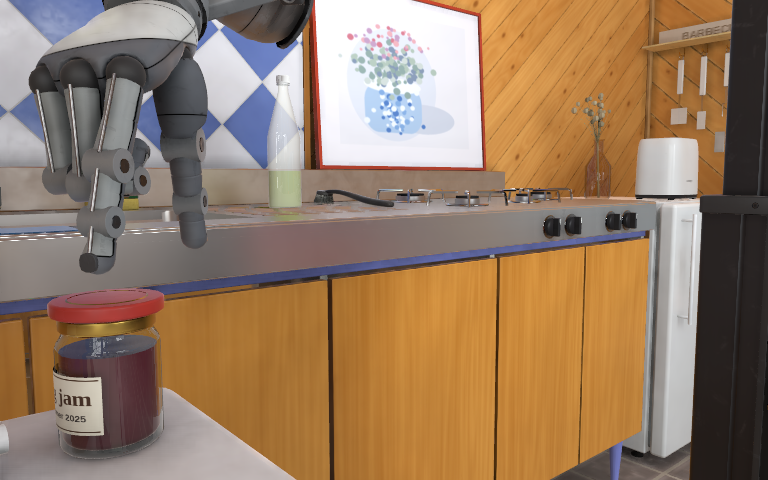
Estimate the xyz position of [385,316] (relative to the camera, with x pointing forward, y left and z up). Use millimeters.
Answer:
(1095, -3, -139)

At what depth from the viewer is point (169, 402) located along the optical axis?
1.640 feet

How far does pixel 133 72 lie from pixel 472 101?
1.892 meters

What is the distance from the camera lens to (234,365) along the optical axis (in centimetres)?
91.1

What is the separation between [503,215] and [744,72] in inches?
29.73

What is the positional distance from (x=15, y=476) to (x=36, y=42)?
1172 millimetres

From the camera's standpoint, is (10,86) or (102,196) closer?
(102,196)

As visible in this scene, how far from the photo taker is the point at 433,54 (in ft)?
6.481

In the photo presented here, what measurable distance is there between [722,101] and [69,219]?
2.635 meters

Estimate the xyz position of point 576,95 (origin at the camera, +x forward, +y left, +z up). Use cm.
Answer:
(253.9, -80.9, 60.7)

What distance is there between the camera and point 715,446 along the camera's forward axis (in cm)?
55.5

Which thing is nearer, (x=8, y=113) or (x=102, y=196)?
(x=102, y=196)

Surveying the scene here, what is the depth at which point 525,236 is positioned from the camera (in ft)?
4.332

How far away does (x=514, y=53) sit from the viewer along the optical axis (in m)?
2.264

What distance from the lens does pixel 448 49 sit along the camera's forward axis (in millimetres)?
2019

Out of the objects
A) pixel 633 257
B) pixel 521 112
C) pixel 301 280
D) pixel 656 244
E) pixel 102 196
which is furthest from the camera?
pixel 521 112

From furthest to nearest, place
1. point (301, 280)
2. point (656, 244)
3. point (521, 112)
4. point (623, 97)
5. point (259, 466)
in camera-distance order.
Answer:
point (623, 97) > point (521, 112) > point (656, 244) > point (301, 280) > point (259, 466)

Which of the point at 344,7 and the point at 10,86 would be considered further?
the point at 344,7

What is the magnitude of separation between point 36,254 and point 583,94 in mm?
2329

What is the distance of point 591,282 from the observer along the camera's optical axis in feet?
5.008

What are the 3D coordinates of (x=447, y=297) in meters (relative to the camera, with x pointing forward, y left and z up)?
(1.195, -0.126, -0.114)

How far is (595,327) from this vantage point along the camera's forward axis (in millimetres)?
1554

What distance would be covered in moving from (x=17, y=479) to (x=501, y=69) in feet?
6.931
